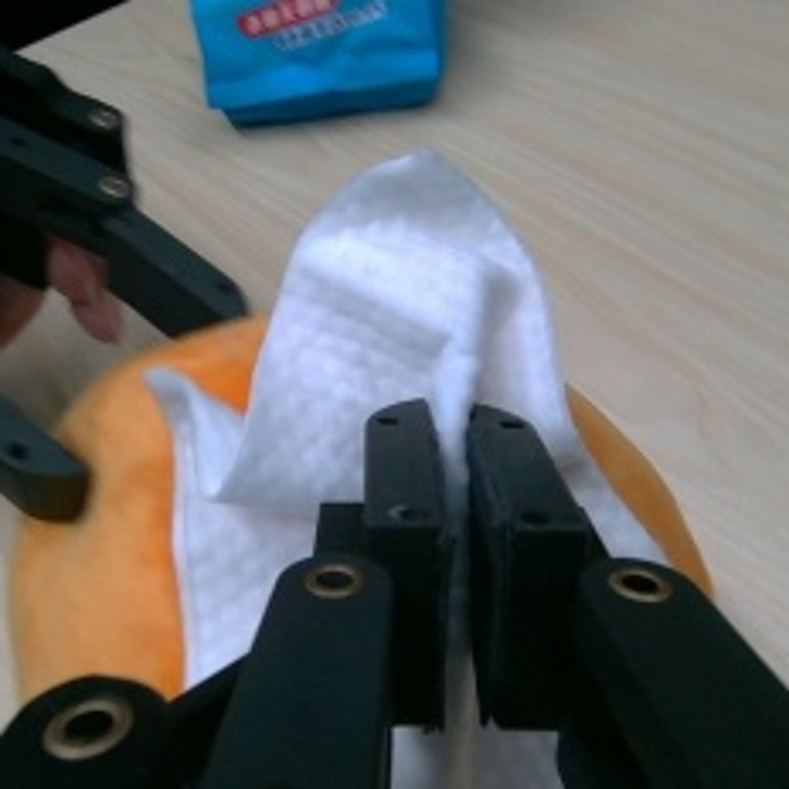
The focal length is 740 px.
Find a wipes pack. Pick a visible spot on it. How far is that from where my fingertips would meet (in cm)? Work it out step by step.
Where the fingertips would meet: pixel (428, 451), depth ≈ 11.2 cm
Wipes pack: pixel (307, 59), depth ≈ 33.3 cm
Forward = object depth - fingertip depth = 33.3 - 11.2 = 22.1 cm
Right of the fingertips ≈ -3.7 cm
Down from the fingertips ≈ -16.4 cm
Total distance = √(forward² + right² + down²) = √(22.1² + (-3.7)² + (-16.4)²) = 27.8 cm
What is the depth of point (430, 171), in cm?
13.7
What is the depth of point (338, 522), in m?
0.086
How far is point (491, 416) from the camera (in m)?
0.099
